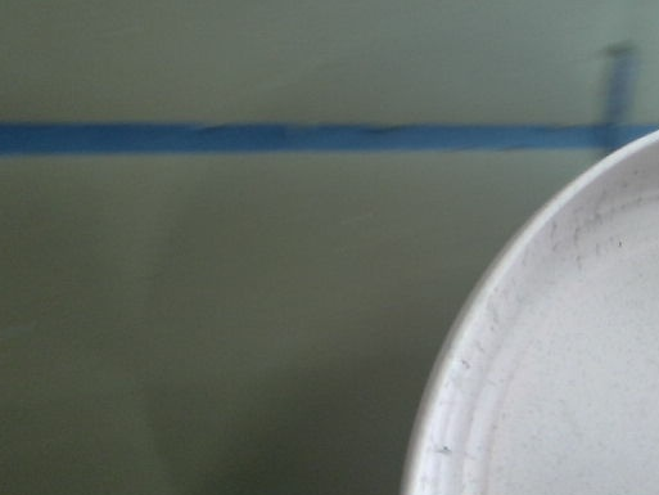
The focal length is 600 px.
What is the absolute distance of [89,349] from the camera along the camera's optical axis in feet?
0.645

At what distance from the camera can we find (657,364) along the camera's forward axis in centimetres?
19.1

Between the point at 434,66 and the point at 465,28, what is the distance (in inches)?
0.76

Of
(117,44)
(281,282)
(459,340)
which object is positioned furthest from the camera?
(281,282)

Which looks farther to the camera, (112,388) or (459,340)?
(112,388)

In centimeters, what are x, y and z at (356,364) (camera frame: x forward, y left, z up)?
(22.3, -1.0, -4.3)

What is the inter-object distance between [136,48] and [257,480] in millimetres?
152

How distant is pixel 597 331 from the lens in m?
0.186

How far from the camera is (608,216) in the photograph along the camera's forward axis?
0.181m

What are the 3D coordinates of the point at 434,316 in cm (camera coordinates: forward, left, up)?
(22.9, -4.1, -2.7)

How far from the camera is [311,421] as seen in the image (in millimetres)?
219

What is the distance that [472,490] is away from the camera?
0.173 m

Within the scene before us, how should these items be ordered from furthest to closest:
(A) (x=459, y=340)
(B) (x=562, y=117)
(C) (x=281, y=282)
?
1. (B) (x=562, y=117)
2. (C) (x=281, y=282)
3. (A) (x=459, y=340)

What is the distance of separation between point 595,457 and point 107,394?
0.157 meters

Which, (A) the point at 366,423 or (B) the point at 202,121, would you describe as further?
(A) the point at 366,423

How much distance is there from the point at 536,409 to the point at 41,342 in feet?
0.506

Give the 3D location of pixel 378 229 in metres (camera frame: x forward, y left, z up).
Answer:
(0.221, -0.018, 0.007)

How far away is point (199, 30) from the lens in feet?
0.646

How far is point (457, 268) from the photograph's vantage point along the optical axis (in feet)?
0.754

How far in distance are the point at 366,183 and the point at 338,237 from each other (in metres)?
0.022

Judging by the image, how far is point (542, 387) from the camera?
0.180 m

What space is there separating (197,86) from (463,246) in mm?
114
